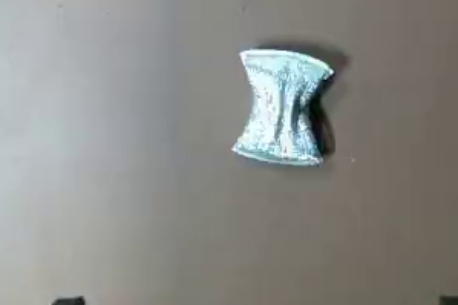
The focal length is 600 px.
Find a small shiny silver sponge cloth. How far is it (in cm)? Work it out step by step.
Location: (287, 78)
Endpoints: (277, 162), (288, 51)
Size in the image = √((288 - 277)² + (162 - 51)²) = 112 px
True size ≈ 11.9 cm
Depth = focal length · true size / size in the image = 600 · 11.9 / 112 = 63.8 cm
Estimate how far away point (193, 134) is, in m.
0.638
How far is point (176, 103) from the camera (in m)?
0.632
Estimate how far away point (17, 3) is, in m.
0.617
